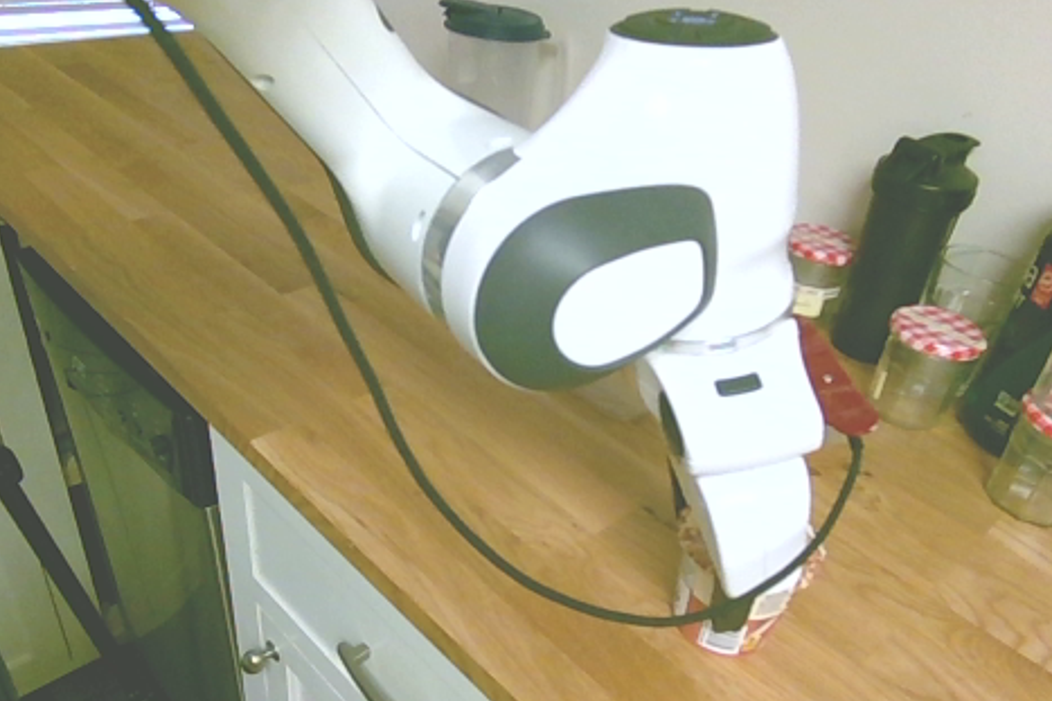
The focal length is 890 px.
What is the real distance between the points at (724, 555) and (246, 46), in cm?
30.1
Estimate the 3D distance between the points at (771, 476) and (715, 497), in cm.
2.7
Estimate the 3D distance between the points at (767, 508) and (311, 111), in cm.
26.6
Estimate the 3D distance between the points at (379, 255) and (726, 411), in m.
0.18
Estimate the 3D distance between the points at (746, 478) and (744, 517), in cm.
1.8
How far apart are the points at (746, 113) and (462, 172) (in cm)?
11.5
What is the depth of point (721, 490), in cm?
40.9
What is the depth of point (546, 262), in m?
0.33
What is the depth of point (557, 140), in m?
0.35
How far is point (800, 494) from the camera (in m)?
0.41
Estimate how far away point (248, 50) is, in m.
0.35
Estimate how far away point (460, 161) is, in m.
0.38
